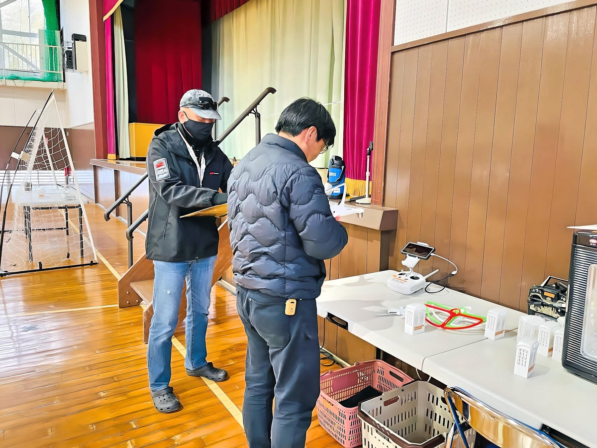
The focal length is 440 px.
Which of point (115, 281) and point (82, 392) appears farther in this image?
point (115, 281)

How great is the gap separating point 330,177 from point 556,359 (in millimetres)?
1722

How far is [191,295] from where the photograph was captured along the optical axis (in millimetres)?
2240

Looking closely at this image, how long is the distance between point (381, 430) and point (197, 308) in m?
1.12

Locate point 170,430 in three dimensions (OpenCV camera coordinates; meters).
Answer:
(-0.57, 0.91, 1.94)

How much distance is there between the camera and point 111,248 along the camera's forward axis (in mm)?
5363

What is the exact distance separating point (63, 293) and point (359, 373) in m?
2.83

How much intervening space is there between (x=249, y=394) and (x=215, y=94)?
23.7ft

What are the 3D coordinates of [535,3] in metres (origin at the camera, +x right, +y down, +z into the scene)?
(0.90, -0.83, 1.65)

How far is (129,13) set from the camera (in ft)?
23.9

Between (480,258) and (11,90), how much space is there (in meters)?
10.7

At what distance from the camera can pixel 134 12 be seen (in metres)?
7.33

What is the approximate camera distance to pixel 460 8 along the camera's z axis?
1.92 metres

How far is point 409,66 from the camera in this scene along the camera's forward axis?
2.19 metres

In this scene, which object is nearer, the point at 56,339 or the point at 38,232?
the point at 56,339

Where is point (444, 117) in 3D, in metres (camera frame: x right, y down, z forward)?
(0.67, -0.49, 2.02)

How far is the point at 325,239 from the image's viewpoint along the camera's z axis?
50.8 inches

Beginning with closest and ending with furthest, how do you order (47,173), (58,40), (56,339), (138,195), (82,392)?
1. (82,392)
2. (56,339)
3. (138,195)
4. (47,173)
5. (58,40)

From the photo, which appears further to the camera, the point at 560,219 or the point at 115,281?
the point at 115,281

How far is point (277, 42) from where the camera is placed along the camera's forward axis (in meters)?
5.75

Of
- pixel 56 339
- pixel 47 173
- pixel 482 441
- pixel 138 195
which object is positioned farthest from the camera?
pixel 47 173

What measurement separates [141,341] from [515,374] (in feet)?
7.71

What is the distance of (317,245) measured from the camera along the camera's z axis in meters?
1.29
